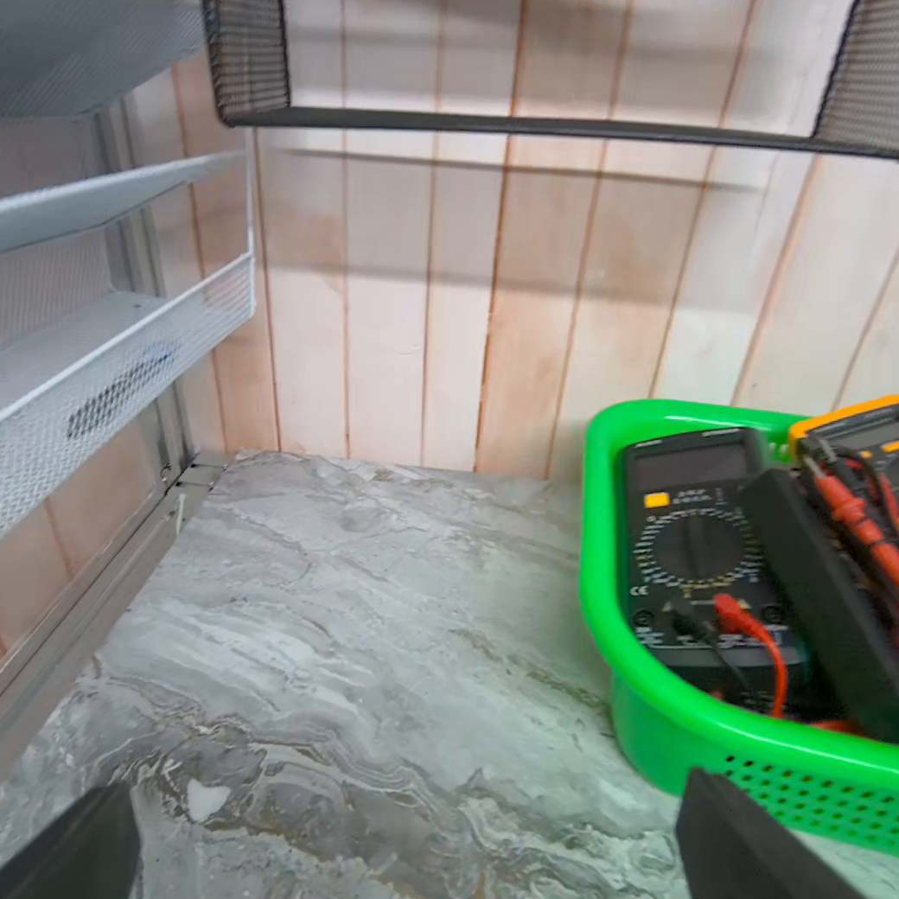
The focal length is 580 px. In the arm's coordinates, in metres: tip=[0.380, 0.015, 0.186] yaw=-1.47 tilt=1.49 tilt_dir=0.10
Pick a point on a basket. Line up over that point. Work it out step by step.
Basket: pixel (880, 808)
Where the gripper would land: below the image
Error right in the image ≈ 0.195 m
Error up in the image ≈ 0.079 m
Image right, in the arm's axes = (cos(yaw), sin(yaw)) = (cos(-1.47), sin(-1.47)) = (0.101, -0.995)
Image up, in the arm's axes = (-sin(yaw), cos(yaw)) = (0.995, 0.101)
Move = error right · image right + error up · image up = 0.195 · (0.101, -0.995) + 0.079 · (0.995, 0.101) = (0.098, -0.186) m
New position = tip + move = (0.380, 0.015) + (0.098, -0.186) = (0.478, -0.171) m
Length of the move = √(0.098² + (-0.186)²) = 0.210 m
Lined up before the move (within 0.02 m)? 0.210 ≥ 0.02, so no
